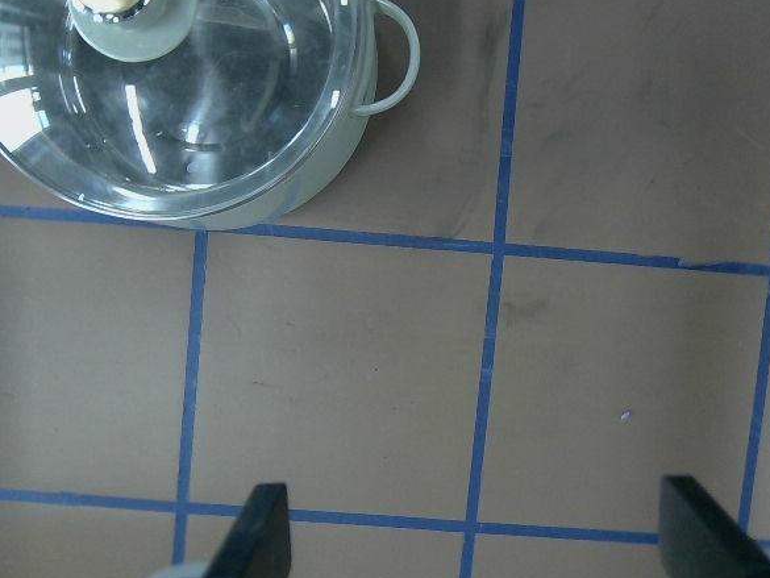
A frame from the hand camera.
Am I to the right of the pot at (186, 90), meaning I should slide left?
yes
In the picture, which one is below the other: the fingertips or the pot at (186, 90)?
the fingertips
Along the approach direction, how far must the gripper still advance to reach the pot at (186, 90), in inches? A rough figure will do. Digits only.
10
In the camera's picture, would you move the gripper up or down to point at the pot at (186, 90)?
up
